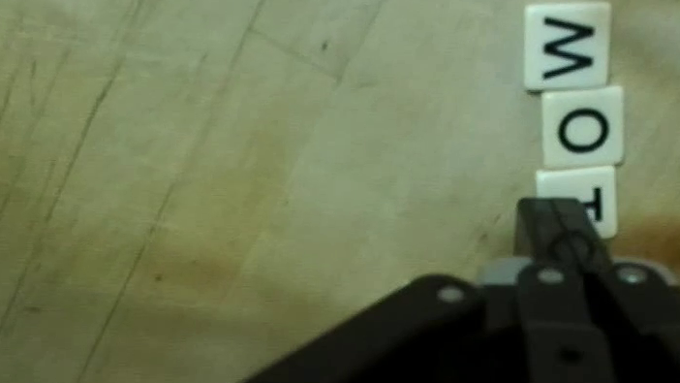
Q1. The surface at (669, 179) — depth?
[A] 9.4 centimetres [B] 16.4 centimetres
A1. B

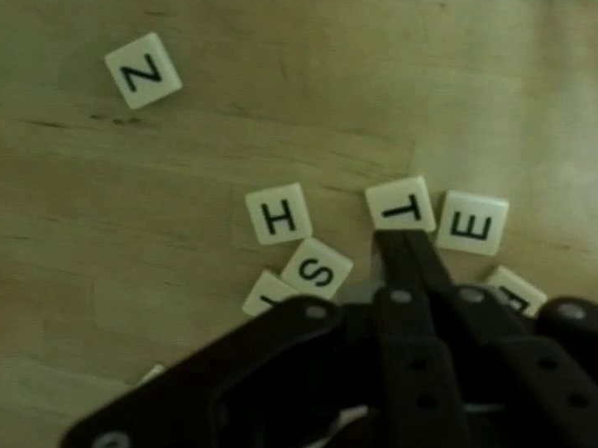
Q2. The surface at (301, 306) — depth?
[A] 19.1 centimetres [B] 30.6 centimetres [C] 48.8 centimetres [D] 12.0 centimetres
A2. D

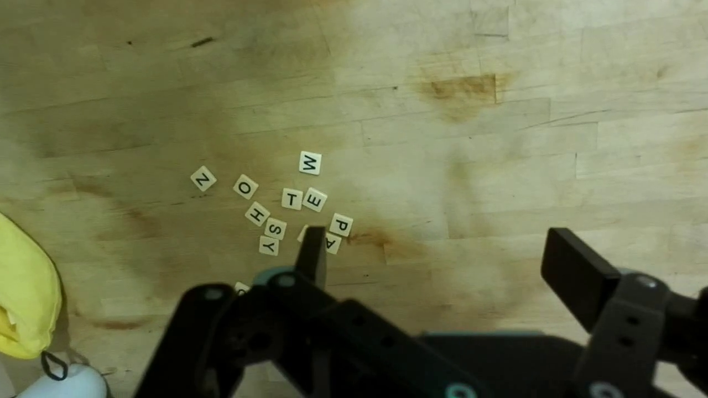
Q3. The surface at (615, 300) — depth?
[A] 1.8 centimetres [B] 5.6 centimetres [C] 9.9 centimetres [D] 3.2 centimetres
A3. C

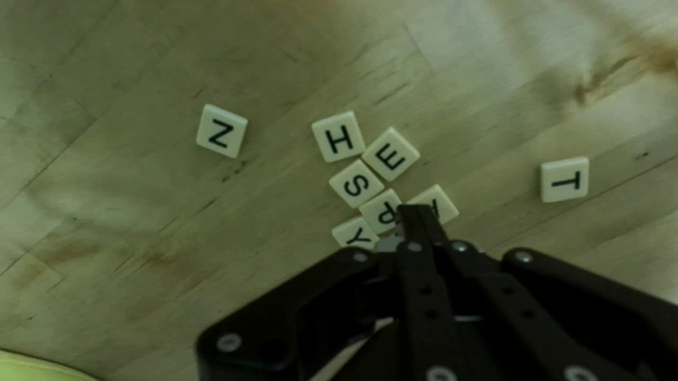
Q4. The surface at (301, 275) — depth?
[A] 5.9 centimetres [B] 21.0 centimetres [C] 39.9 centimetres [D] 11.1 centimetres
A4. D

